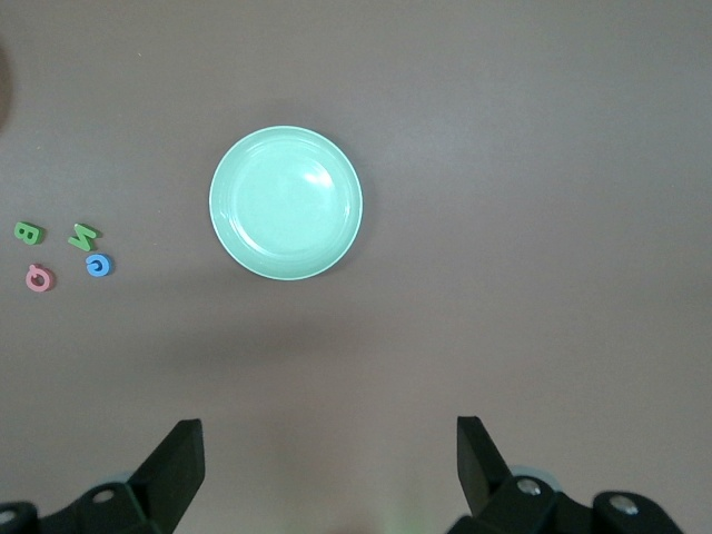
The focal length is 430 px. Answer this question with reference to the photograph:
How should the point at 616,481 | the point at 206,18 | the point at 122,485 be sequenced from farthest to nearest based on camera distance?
the point at 616,481 → the point at 206,18 → the point at 122,485

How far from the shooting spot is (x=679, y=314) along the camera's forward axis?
24.13 inches

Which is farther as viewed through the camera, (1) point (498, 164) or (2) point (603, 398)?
(2) point (603, 398)

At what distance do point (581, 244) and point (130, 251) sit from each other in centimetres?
62.4

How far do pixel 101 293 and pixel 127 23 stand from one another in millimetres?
358

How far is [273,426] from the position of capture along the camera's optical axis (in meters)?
0.632

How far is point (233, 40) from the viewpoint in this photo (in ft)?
1.804

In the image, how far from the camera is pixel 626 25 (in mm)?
552

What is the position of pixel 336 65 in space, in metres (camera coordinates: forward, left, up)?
(0.556, 0.029, 0.265)

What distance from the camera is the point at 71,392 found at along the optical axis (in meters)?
0.621

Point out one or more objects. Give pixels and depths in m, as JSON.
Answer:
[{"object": "mint green plate", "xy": [287, 201], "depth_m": 0.578}]

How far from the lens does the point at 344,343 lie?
0.614 metres

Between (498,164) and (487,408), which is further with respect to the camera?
(487,408)

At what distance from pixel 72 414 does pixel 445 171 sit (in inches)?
25.16

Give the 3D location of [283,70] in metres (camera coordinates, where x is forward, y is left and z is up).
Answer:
(0.557, 0.098, 0.258)

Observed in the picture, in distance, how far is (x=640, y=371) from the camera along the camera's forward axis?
24.65 inches

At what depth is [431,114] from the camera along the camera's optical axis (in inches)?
22.32

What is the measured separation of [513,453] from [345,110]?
552 millimetres
